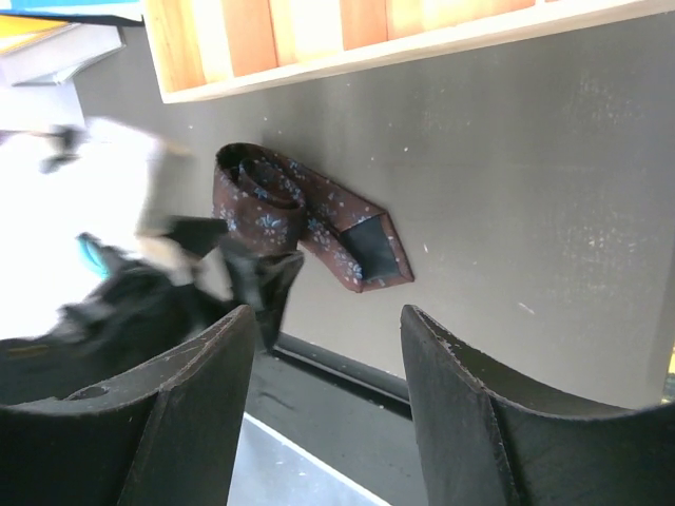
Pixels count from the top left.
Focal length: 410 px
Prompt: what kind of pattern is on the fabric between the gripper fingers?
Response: it has small light blue flower-like motifs scattered over a dark brown background.

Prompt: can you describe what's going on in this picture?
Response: a gripper with two dark fingers is above a grey surface where a partly rolled necktie is lying. a wooden tray or box sits along the top edge, and there are blurry black and white shapes on the left.

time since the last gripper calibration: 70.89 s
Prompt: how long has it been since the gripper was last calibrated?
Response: it's been 70.89 s since the last gripper calibration.

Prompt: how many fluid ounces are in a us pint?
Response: 16 fluid ounces

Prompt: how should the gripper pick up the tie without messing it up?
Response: grip the coiled part gently from both sides and lift slowly so it doesn't unroll.

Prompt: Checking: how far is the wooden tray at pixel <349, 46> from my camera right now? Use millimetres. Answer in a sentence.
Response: The depth is 238 mm.

